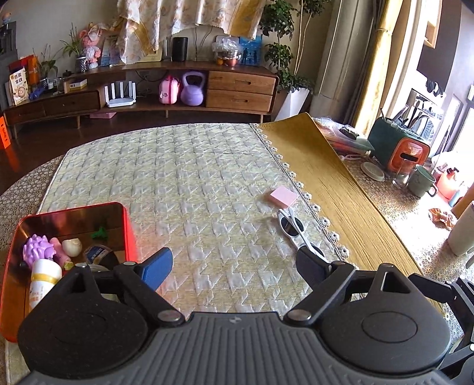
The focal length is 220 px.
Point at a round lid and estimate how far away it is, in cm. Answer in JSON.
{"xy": [371, 170], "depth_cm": 55.3}
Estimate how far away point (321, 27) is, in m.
1.30
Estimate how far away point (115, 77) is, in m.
1.38
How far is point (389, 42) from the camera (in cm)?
101.3
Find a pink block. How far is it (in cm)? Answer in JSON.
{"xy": [282, 197], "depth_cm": 39.8}
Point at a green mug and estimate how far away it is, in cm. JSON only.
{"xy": [422, 181], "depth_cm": 48.0}
